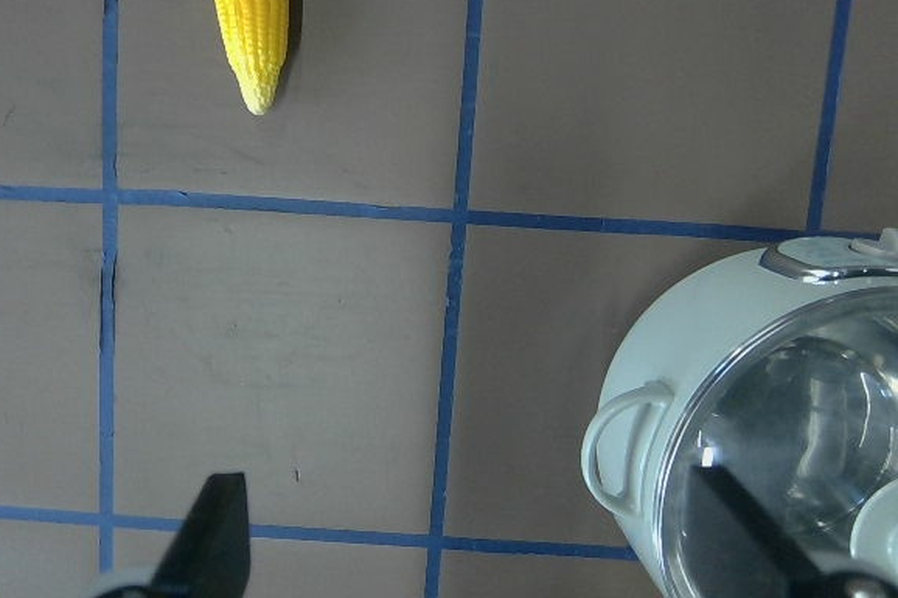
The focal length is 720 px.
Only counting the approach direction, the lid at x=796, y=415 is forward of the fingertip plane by 0.295 meters.
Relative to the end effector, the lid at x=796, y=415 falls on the right.
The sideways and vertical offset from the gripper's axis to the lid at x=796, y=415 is 0.240 meters to the right and 0.096 meters down.
